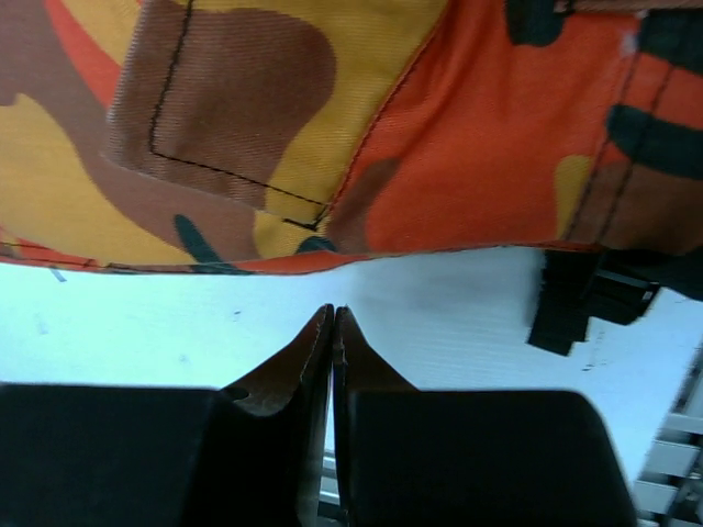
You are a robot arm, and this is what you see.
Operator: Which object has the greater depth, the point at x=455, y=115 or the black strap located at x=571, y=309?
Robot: the black strap located at x=571, y=309
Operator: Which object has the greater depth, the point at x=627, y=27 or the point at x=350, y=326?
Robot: the point at x=350, y=326
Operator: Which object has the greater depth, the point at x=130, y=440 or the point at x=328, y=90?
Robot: the point at x=328, y=90
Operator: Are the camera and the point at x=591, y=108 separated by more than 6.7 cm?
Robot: yes
